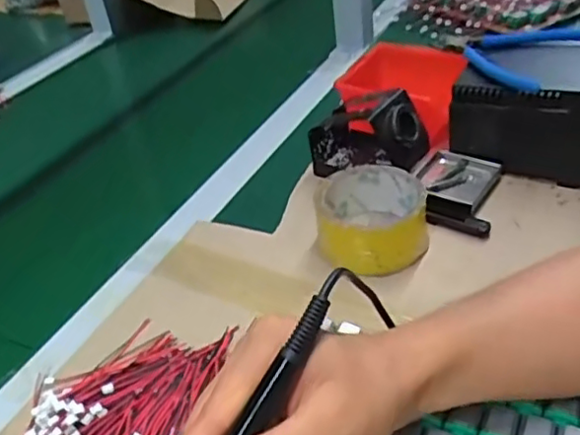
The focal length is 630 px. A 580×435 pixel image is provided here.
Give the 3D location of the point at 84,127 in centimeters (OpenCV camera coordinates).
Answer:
(-35.0, -15.3, 107.5)

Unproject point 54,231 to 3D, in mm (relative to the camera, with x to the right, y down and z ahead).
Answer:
(-421, 25, 1132)

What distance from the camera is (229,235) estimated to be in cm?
54.1

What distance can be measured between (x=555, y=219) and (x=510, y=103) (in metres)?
0.108

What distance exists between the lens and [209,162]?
4.162 ft

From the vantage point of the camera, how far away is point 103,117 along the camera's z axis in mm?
1086

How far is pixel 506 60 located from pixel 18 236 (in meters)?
0.852

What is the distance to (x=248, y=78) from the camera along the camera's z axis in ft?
4.022

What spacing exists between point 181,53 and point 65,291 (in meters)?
0.480

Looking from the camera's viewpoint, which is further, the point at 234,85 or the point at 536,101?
the point at 234,85

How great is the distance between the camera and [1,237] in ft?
3.513

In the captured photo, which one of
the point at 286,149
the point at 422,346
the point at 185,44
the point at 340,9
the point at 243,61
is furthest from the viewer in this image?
the point at 243,61

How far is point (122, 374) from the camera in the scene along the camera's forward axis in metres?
0.419

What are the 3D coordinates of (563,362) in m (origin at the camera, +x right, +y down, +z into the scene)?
(0.149, 0.079, 0.341)

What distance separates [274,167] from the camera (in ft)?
2.022

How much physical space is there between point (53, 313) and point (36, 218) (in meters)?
0.171

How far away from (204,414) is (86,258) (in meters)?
0.982

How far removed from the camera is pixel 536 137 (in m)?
0.567

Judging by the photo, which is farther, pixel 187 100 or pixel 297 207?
pixel 187 100

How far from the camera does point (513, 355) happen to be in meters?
0.336

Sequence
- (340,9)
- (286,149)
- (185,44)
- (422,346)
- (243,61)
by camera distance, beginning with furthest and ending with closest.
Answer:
(243,61)
(185,44)
(340,9)
(286,149)
(422,346)

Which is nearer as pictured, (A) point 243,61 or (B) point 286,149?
(B) point 286,149

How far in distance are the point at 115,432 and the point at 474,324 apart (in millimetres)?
222
